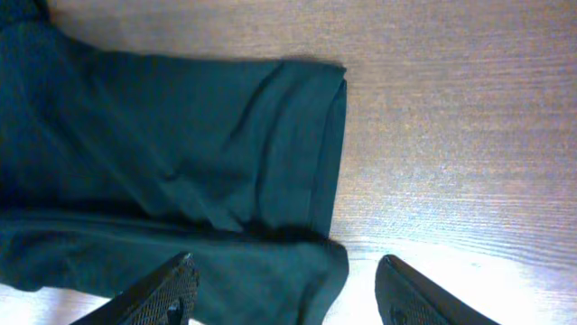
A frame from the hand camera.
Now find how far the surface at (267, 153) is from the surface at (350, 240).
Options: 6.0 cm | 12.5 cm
12.5 cm

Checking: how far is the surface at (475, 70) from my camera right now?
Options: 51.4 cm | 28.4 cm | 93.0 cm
28.4 cm

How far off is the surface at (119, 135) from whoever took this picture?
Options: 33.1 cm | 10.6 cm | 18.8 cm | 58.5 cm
33.1 cm

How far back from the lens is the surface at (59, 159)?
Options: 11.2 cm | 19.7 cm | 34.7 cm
34.7 cm

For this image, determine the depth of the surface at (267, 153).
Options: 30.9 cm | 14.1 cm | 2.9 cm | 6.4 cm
30.9 cm

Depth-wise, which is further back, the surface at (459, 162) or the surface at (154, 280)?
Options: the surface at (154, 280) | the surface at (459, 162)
the surface at (459, 162)

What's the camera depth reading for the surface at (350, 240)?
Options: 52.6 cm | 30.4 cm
30.4 cm

